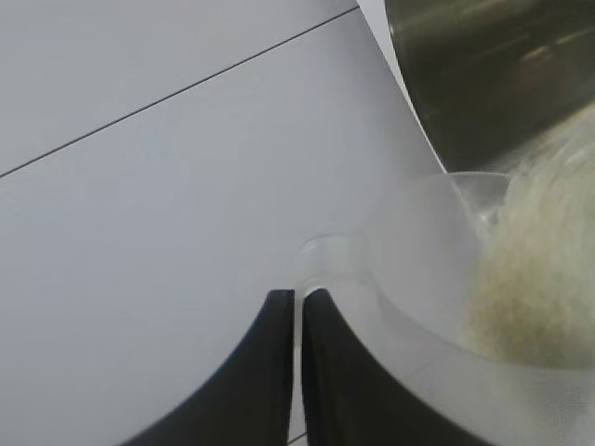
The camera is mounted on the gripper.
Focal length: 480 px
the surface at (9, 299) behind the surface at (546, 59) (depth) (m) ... 0.26
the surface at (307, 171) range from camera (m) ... 0.53
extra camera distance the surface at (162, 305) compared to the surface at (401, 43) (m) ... 0.27
